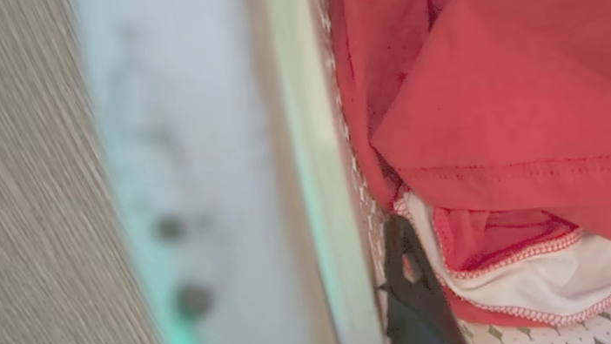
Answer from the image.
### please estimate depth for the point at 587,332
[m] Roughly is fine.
Looks like 0.14 m.

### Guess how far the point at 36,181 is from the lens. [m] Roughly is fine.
0.22 m from the camera.

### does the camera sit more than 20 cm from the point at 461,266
no

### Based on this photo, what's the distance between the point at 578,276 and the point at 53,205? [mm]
My estimate is 231 mm.

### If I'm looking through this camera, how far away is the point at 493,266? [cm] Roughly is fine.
About 14 cm.

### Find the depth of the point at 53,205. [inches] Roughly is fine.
I'd say 9 in.

